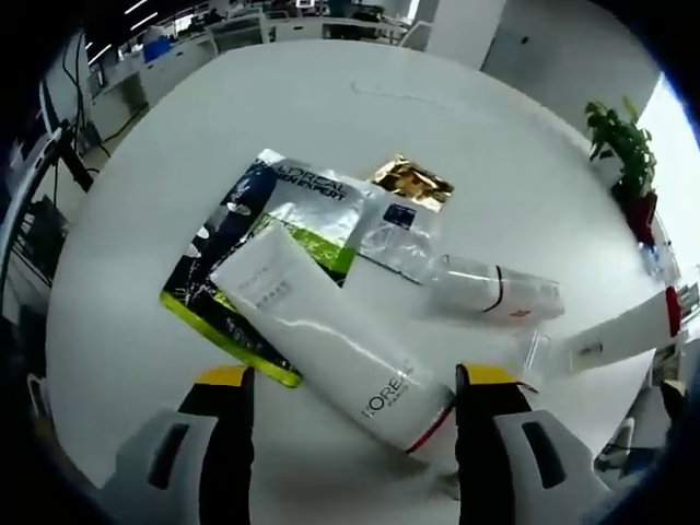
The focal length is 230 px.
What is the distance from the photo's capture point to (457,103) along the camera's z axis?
0.32 meters

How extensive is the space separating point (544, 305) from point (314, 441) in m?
0.18

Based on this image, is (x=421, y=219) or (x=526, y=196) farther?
(x=526, y=196)

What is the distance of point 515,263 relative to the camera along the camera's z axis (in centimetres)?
17.1

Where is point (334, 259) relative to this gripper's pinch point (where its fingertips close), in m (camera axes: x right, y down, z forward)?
(-0.011, -0.052, 0.027)

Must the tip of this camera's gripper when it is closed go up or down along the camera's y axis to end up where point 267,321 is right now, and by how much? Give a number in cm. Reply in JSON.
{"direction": "up", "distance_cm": 1.9}

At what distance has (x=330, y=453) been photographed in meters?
0.10

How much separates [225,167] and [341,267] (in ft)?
0.51

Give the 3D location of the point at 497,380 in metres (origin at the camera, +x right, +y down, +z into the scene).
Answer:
(0.058, 0.047, 0.072)

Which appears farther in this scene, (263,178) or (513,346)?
(263,178)

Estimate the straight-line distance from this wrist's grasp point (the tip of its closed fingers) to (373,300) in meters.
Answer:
0.04

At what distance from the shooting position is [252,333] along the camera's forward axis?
0.12m

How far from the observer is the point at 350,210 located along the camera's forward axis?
0.17 metres

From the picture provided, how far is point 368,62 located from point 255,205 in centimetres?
48.2

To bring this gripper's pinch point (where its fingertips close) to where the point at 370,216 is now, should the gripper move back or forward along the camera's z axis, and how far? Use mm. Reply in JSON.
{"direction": "forward", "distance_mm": 46}

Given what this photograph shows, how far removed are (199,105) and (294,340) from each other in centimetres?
40.8

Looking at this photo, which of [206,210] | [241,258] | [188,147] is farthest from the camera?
[188,147]

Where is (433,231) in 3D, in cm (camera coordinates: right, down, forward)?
(6.1, -2.4, 17.0)

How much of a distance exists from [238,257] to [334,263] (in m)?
0.06

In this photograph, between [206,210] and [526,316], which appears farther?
[206,210]

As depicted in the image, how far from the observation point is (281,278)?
5.03 inches

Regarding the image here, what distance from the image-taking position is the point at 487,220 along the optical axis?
0.19m

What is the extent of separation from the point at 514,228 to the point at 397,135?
0.16m

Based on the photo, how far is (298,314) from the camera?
0.384 ft

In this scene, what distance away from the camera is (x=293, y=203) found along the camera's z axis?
16.6 cm

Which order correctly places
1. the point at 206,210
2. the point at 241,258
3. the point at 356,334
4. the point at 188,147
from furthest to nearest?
the point at 188,147 > the point at 206,210 > the point at 241,258 > the point at 356,334

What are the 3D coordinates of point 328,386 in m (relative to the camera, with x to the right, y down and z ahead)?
(-0.013, 0.062, 0.104)
